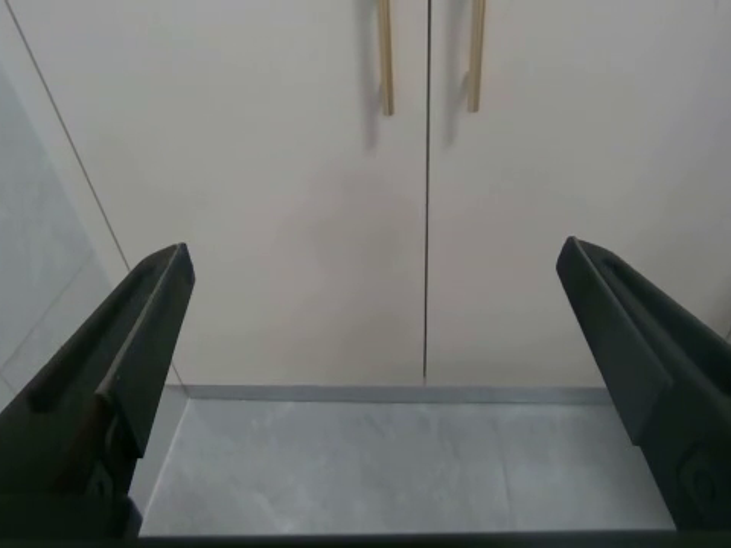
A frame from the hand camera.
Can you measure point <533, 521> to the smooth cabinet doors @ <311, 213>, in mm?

545 mm

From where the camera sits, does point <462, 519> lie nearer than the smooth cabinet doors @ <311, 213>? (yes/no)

no

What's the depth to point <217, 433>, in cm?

86 cm

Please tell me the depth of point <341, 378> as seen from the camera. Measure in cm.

78 cm

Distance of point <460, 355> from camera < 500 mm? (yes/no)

no

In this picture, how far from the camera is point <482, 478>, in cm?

77 cm

